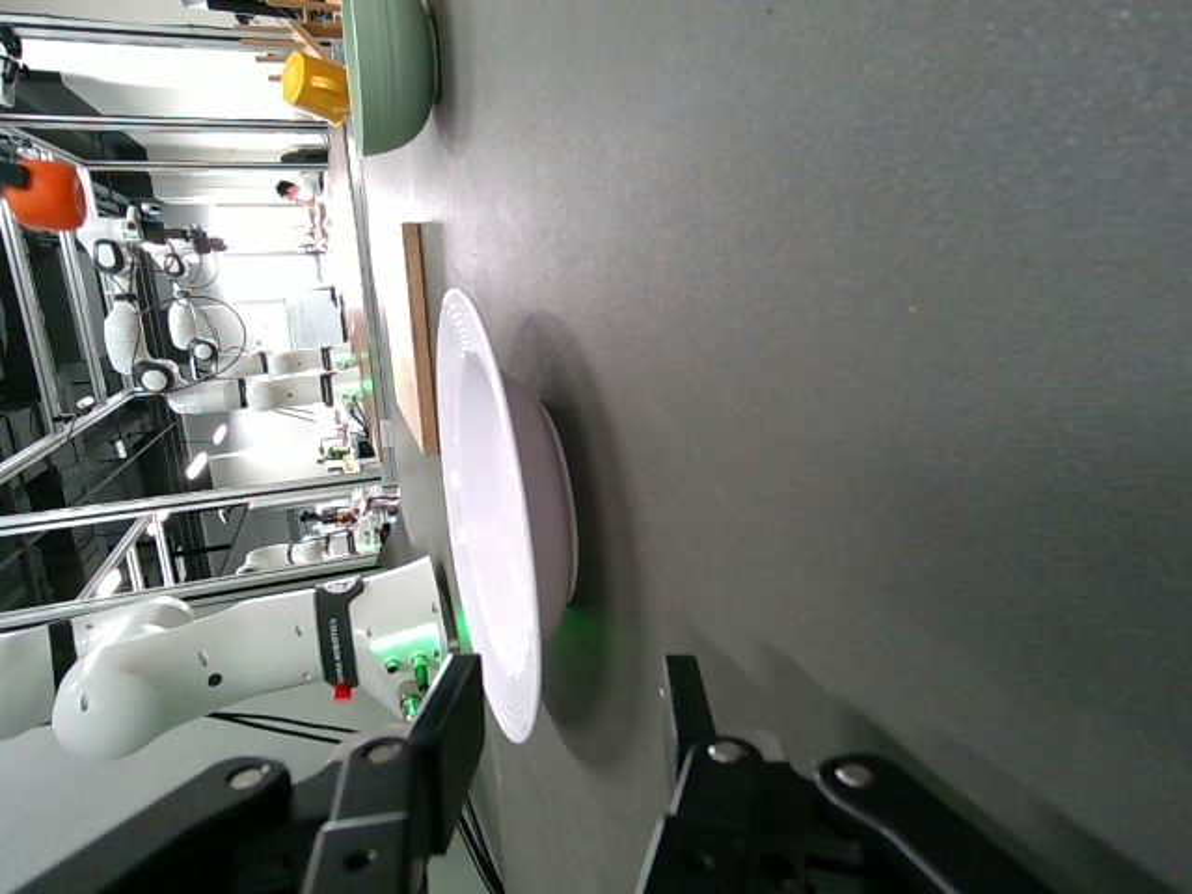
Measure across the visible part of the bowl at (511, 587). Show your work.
Real size ≈ 14.7 cm
Edge pixels: (489, 339), (536, 716)
Size in pixels = √((536 − 489)² + (716 − 339)²) = 380 px
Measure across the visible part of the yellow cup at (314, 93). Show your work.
Real size ≈ 6.5 cm
Edge pixels: (307, 110), (328, 63)
Size in pixels = √((328 − 307)² + (110 − 63)²) = 51 px
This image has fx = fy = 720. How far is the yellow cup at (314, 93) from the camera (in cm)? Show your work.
Distance from the camera = focal length × real size / size in pixels = 720 × 6.5 / 51 = 91.8 cm
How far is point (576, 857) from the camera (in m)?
0.386
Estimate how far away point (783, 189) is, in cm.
14.9
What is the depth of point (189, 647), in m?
0.756
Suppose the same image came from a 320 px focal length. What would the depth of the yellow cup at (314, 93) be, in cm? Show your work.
Distance from the camera = focal length × real size / size in pixels = 320 × 6.5 / 51 = 40.8 cm
